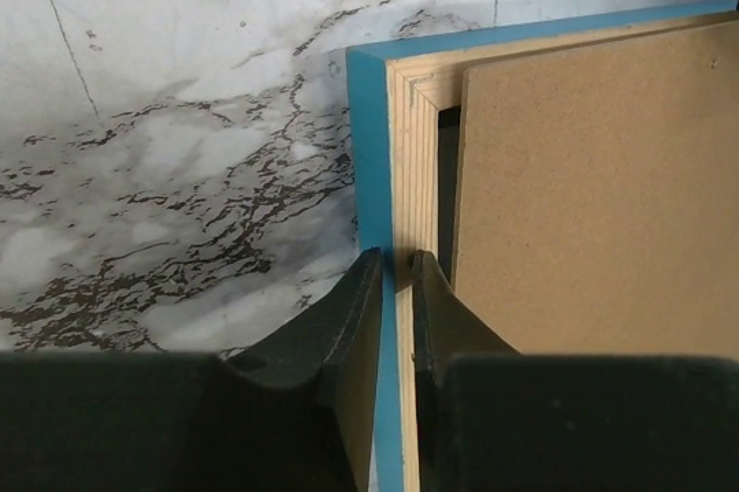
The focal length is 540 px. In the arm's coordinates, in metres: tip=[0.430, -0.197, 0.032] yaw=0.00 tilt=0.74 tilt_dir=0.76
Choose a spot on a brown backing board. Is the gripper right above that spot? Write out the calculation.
Brown backing board: pixel (649, 178)
Going straight down, the gripper lands at: (396, 262)
Error right in the picture ~ 0.107 m
Error up in the picture ~ 0.005 m
Picture right, in the arm's axes = (cos(yaw), sin(yaw)) = (cos(0.00), sin(0.00)) = (1.000, 0.000)
Picture up, in the arm's axes = (-sin(yaw), cos(yaw)) = (0.000, 1.000)
Move = error right * picture right + error up * picture up = 0.107 * (1.000, 0.000) + 0.005 * (0.000, 1.000) = (0.107, 0.005) m
New position = tip + move = (0.430, -0.197) + (0.107, 0.005) = (0.537, -0.192) m
Distance to move = sqrt(0.107**2 + 0.005**2) = 0.107 m
Lined up (within 0.02 m)? 0.107 >= 0.02, so no
